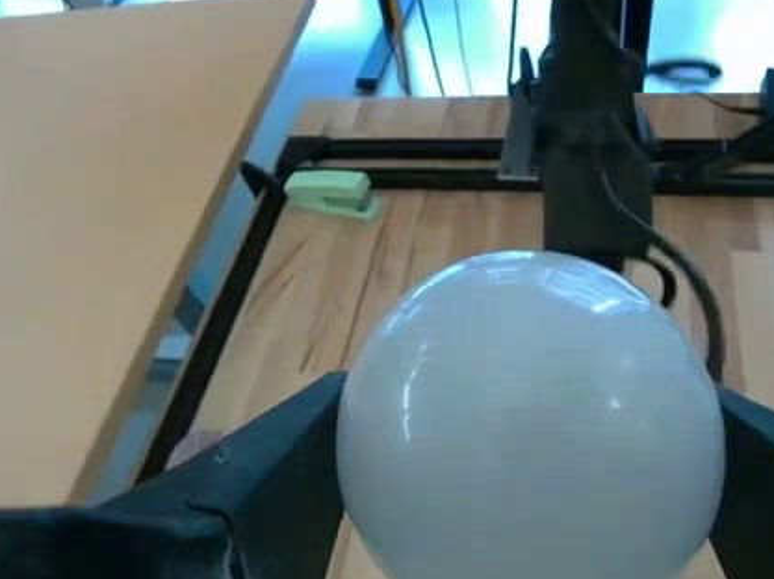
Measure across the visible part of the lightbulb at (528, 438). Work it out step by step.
Actual span: about 5.5 cm
Opposite edges: (336, 438), (724, 438)
Apparent span = 724 - 336 = 388 px
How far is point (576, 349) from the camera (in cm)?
8.0
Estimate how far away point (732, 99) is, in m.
0.745
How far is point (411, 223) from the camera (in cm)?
74.0
